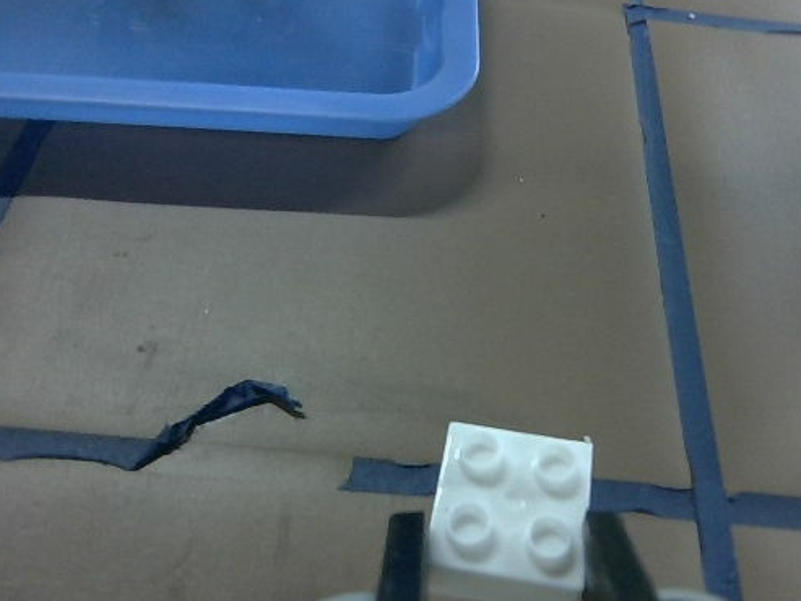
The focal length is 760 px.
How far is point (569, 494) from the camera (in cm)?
15.6
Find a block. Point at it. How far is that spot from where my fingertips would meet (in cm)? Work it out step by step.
Where the fingertips would meet: at (504, 561), depth ≈ 16.0 cm
Block: at (512, 501), depth ≈ 15.5 cm
Forward = object depth - fingertip depth = 15.5 - 16.0 = -0.5 cm
Right of the fingertips ≈ 0.1 cm
Down from the fingertips ≈ -1.4 cm
Straight-line distance = √(forward² + right² + down²) = √((-0.5)² + 0.1² + (-1.4)²) = 1.5 cm
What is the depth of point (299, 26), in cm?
33.5
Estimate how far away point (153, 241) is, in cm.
25.8
